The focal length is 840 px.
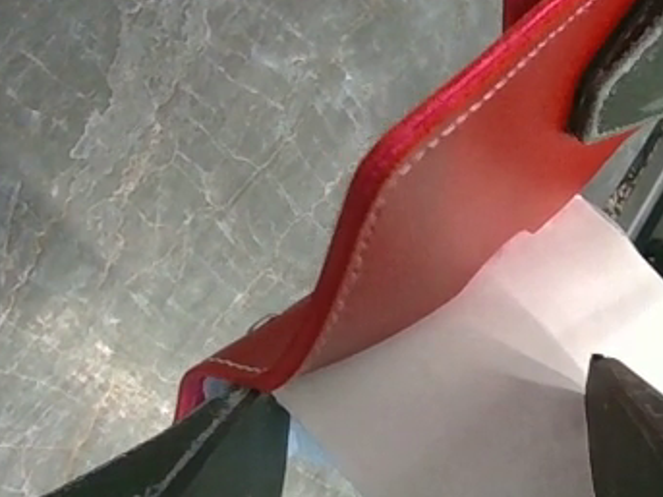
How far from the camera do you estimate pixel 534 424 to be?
14.8cm

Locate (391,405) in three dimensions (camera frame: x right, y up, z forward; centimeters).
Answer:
(1.1, -2.7, 14.5)

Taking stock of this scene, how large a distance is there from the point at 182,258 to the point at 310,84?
0.102 meters

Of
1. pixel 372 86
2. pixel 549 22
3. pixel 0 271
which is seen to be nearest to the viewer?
pixel 549 22

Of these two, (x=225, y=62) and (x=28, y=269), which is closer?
(x=28, y=269)

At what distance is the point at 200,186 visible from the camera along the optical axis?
354 mm

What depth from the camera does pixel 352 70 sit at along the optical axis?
15.99 inches

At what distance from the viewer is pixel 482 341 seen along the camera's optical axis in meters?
0.154

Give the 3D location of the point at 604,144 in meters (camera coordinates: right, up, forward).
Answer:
(0.054, 0.021, 0.161)

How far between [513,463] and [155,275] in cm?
22.4

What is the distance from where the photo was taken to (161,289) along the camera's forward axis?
1.127 feet

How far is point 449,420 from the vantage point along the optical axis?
146mm

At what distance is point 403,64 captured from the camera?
428 millimetres

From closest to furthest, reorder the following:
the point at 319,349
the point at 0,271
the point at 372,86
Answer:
1. the point at 319,349
2. the point at 0,271
3. the point at 372,86

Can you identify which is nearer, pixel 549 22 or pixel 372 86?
pixel 549 22

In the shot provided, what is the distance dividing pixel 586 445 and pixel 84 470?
0.228 metres

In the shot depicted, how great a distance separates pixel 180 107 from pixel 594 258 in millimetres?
220

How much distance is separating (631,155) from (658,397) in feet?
1.618

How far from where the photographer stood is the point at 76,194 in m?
0.323

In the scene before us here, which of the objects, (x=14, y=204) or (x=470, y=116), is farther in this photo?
(x=14, y=204)

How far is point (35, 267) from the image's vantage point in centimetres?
31.3

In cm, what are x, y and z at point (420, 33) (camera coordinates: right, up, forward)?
(4.8, 11.1, 43.6)
